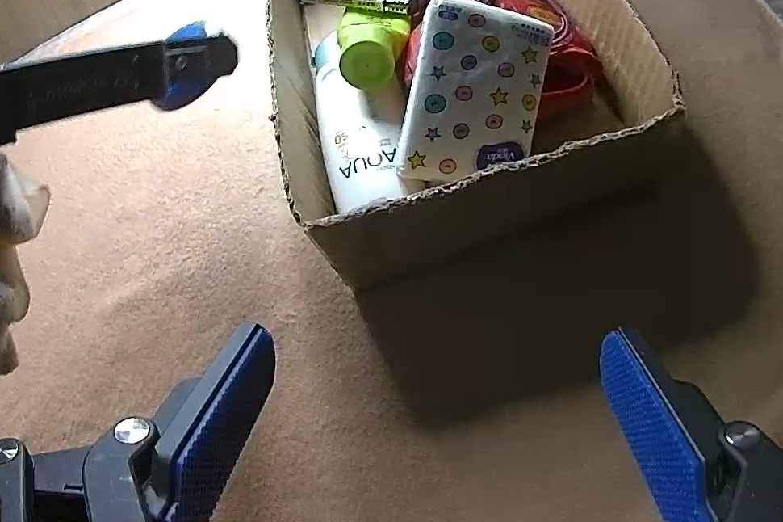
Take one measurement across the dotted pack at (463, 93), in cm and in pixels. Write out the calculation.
Real size ≈ 5.3 cm
Edge pixels: (411, 84), (539, 108)
Size in pixels = √((539 - 411)² + (108 - 84)²) = 130 px
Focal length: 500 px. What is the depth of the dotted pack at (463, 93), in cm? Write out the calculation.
Distance = focal length · real size / size in pixels = 500 · 5.3 / 130 = 20.4 cm
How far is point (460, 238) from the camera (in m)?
0.209
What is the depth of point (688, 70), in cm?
27.1
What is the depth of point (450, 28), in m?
0.191
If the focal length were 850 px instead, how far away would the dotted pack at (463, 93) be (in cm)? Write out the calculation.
Distance = focal length · real size / size in pixels = 850 · 5.3 / 130 = 34.7 cm
